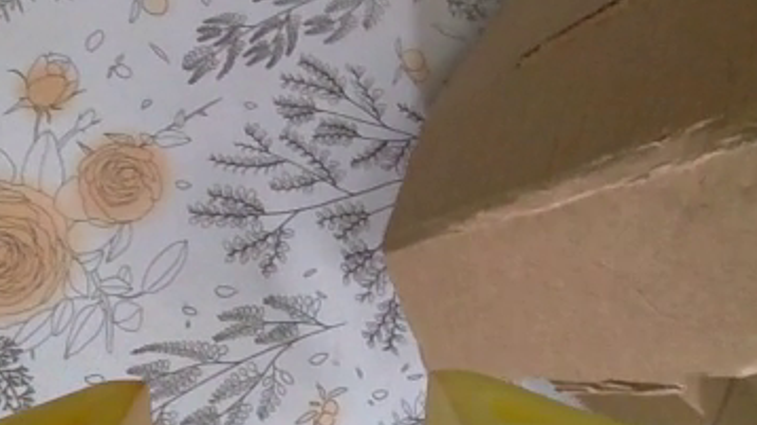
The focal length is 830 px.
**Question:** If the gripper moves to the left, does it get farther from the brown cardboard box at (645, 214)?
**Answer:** yes

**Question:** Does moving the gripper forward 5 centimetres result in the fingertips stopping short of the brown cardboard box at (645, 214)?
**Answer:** yes

